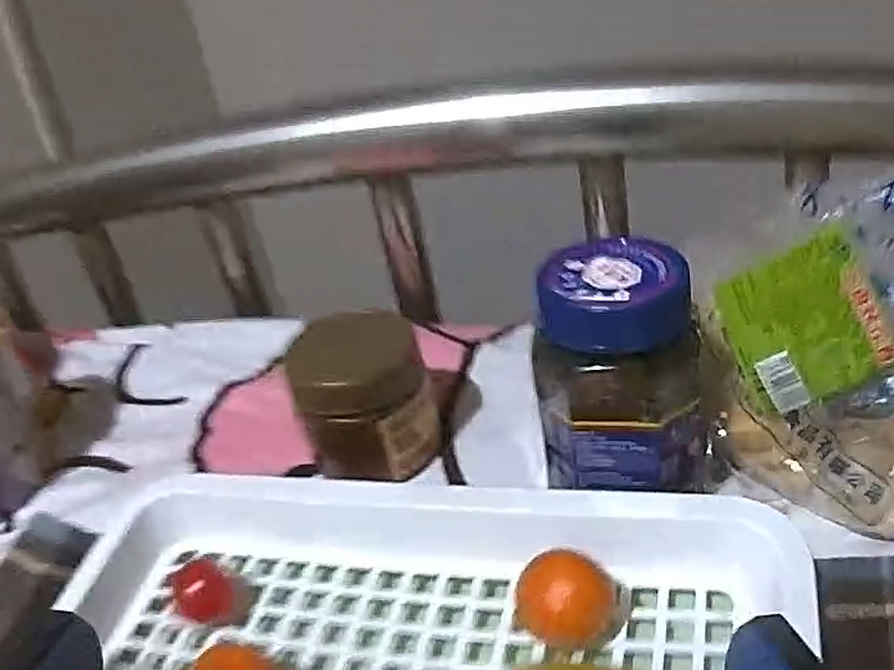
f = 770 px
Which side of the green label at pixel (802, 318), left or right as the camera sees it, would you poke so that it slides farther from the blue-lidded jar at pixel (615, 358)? Left.
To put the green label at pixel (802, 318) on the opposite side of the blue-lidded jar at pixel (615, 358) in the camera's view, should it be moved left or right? Left.
